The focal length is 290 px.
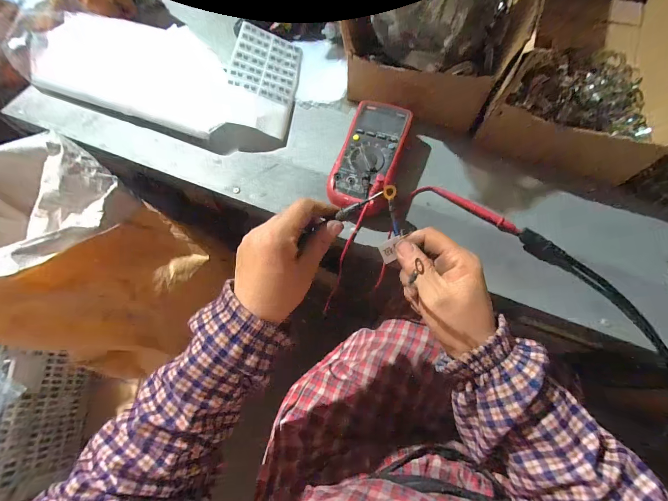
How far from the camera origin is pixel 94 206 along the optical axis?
458 millimetres

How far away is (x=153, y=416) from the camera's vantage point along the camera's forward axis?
238 millimetres

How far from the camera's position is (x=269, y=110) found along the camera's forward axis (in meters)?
0.451

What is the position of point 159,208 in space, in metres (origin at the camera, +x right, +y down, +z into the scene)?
(-0.318, -0.077, 0.525)

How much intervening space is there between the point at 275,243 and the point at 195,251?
40.2 cm

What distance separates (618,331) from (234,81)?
61.2 centimetres

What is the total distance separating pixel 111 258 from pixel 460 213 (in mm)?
538

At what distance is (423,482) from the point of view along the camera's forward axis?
1.067 ft

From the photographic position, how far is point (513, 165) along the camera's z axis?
42.1cm

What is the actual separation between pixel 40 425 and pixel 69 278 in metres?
0.717

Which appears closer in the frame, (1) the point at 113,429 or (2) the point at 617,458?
(2) the point at 617,458

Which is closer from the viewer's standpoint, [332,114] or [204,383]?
[204,383]

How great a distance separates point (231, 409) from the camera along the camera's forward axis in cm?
28.3

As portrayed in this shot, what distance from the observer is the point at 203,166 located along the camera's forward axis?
1.435ft

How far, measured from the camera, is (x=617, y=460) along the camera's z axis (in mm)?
212

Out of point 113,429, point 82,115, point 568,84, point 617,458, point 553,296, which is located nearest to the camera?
point 617,458

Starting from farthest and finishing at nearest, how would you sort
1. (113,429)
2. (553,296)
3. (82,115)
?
(82,115), (553,296), (113,429)

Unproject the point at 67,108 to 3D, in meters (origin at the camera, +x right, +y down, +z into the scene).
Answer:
(-0.437, -0.233, 0.472)

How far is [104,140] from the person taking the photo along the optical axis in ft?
1.459

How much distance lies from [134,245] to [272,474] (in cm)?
41.7

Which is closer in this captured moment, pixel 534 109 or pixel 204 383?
pixel 204 383

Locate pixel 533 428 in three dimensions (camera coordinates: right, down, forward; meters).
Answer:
(0.153, 0.137, 0.221)

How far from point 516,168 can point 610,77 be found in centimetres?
22.6
